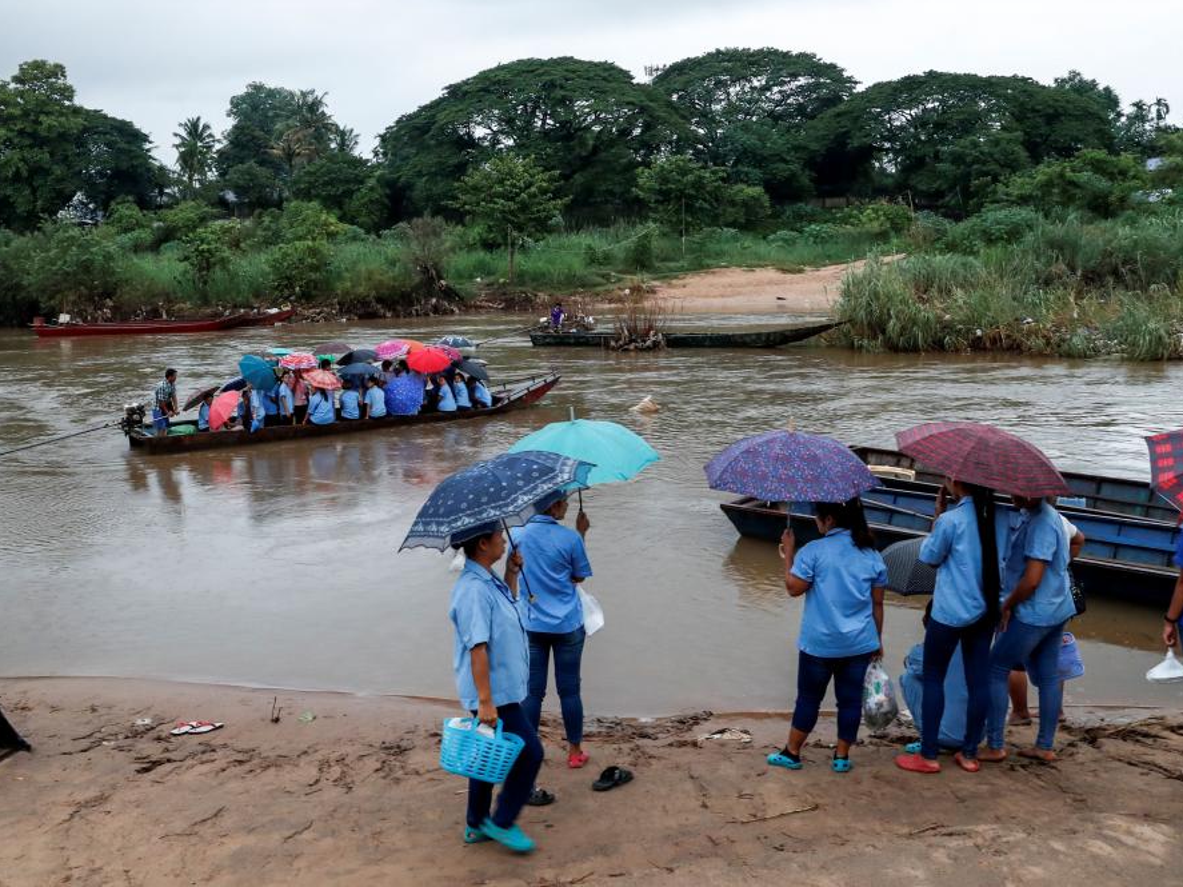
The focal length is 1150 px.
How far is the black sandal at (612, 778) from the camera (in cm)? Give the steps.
Edge pixels: (591, 788), (632, 771)
Physical span ≈ 19.9 cm
Apparent span = √((632 − 591)² + (788 − 771)²) = 44 px
Distance = focal length × physical span ÷ apparent span = 1150 × 19.9 ÷ 44 = 520.1 cm
